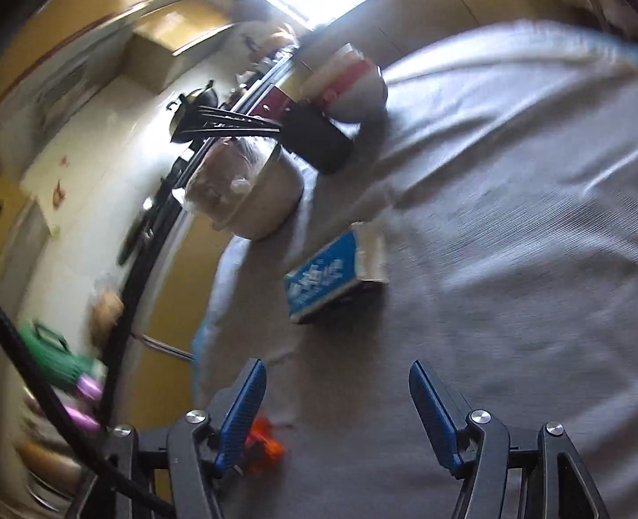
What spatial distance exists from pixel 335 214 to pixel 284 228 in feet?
0.368

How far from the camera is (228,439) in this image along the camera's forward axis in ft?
0.225

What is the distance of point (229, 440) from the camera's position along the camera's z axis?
68 mm

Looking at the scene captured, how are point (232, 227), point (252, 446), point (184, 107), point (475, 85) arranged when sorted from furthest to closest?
1. point (184, 107)
2. point (232, 227)
3. point (475, 85)
4. point (252, 446)

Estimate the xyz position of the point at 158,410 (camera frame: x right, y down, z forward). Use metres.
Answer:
(-0.355, 0.310, 0.445)

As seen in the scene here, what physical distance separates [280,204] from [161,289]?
0.353m

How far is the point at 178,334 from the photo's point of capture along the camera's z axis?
534 mm

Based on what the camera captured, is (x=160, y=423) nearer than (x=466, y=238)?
No

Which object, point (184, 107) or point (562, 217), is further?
point (184, 107)

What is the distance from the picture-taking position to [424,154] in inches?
9.97

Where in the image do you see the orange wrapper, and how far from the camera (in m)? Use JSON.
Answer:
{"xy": [264, 448], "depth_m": 0.194}

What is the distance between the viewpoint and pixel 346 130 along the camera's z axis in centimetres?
41.5

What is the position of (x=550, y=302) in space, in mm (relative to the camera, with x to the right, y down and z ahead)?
(130, 20, 112)

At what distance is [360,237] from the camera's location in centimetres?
21.0

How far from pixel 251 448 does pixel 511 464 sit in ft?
0.682

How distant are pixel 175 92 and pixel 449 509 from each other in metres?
1.879

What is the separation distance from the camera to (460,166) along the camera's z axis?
21.0cm

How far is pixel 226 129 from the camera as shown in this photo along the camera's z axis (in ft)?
1.115

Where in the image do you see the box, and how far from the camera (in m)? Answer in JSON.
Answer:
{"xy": [331, 279], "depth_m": 0.209}
